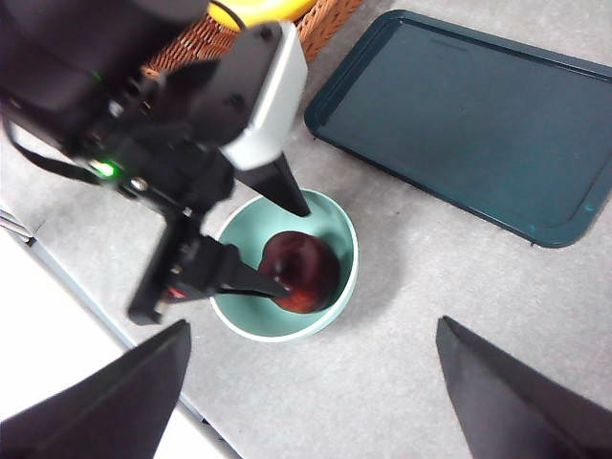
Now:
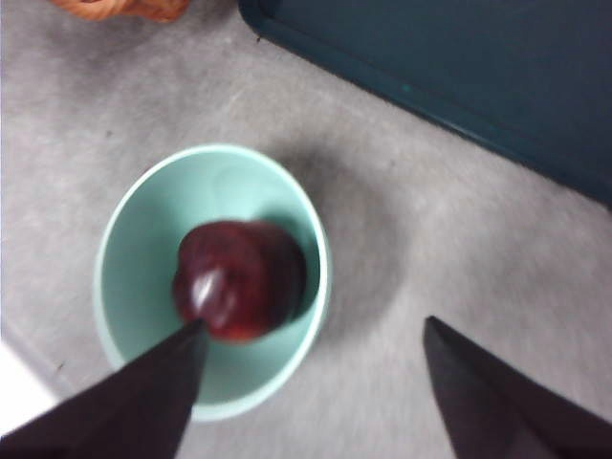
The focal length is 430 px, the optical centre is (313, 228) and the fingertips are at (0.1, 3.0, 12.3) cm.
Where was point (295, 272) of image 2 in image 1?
[334, 271]
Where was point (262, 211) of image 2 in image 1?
[316, 232]
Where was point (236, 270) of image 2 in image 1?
[302, 256]
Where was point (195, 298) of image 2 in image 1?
[275, 272]
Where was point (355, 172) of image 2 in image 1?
[373, 217]
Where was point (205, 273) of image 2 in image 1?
[281, 257]
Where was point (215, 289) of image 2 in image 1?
[288, 266]
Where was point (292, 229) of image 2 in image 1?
[332, 247]
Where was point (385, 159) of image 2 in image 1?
[393, 210]
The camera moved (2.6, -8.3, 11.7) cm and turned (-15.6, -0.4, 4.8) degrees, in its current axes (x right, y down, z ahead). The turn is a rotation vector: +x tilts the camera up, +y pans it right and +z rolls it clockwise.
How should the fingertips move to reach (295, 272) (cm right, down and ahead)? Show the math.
In image 1: (334, 271)
Lens distortion: small
Corrected for the turn = (334, 271) rotated by (15.6, 0.4, -4.8) degrees = (336, 151)
Shift in y = 151 - 272 = -121 px
Pixels from centre = 151 - 228 = -77 px
Depth = (focal length · move down - pixels from centre · move ahead) / shift = (430 · (-8.3) - (-77) · 11.7) / (-121) = (-3569 - (-900.9)) / (-121) = -2668.1 / (-121) = 22.1 cm
Right of the camera = (x - centre x) · depth / focal length = (295 - 313) · 22.1 / 430 = -0.9 cm
Down from the camera = (y - centre y) · depth / focal length = (272 - 228) · 22.1 / 430 = 2.3 cm
Offset = (right, down, depth) - fingertips = (-0.9, 2.3, 22.1) - (0.1, 3.0, 12.3) = (-1.0, -0.7, 9.8) cm
Between the fingers? no
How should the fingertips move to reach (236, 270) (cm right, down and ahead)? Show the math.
In image 1: (302, 256)
Lens distortion: small
Corrected for the turn = (302, 256) rotated by (15.6, 0.4, -4.8) degrees = (302, 138)
Shift in y = 138 - 270 = -132 px
Pixels from centre = 138 - 228 = -90 px
Depth = (focal length · move down - pixels from centre · move ahead) / shift = (430 · (-8.3) - (-90) · 11.7) / (-132) = (-3569 - (-1053)) / (-132) = -2516 / (-132) = 19.1 cm
Right of the camera = (x - centre x) · depth / focal length = (236 - 313) · 19.1 / 430 = -3.4 cm
Down from the camera = (y - centre y) · depth / focal length = (270 - 228) · 19.1 / 430 = 1.9 cm
Offset = (right, down, depth) - fingertips = (-3.4, 1.9, 19.1) - (0.1, 3.0, 12.3) = (-3.5, -1.1, 6.8) cm
Between the fingers? no
